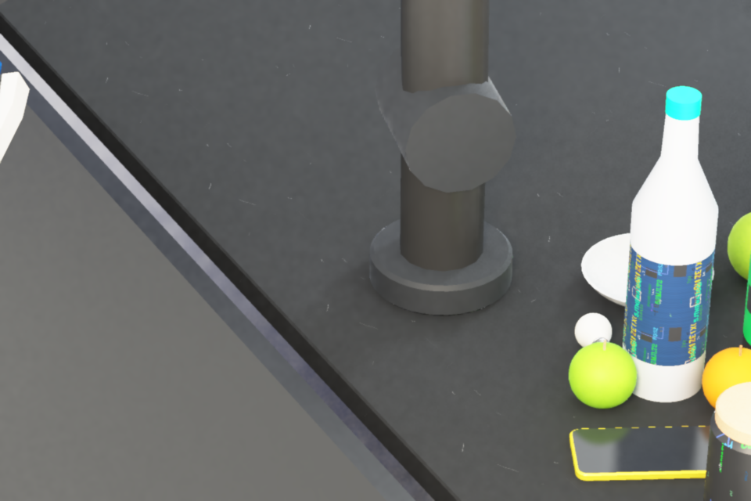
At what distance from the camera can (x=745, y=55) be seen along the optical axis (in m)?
3.046

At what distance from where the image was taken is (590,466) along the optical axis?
2406 mm

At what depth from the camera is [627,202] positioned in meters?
2.787

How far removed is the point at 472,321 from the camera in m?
2.606

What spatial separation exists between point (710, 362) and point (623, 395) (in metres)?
0.084

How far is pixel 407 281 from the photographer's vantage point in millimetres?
2602

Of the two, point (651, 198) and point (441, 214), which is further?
point (441, 214)

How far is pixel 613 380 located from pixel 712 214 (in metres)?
0.176

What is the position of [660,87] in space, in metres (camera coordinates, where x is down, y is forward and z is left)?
(-0.178, 2.985, -0.311)

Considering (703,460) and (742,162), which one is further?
(742,162)

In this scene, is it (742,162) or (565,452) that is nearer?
(565,452)

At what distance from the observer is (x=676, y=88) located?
7.796 ft

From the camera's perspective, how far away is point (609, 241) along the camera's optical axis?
105.57 inches

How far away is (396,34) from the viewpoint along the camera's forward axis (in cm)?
308.2

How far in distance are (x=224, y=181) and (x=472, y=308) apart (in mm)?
345

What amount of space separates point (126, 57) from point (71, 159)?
0.450 metres

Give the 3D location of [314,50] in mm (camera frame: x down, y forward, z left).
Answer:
(-223, 3049, 68)
